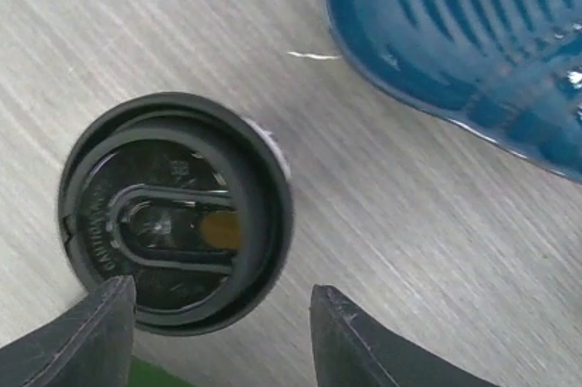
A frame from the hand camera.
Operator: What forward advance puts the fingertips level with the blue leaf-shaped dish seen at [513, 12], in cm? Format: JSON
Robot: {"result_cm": 14.4}
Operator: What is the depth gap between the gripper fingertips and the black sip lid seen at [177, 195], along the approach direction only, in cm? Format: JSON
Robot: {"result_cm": 4.4}
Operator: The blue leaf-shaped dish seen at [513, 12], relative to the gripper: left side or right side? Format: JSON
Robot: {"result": "right"}
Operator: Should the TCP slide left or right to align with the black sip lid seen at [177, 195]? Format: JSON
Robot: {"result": "left"}
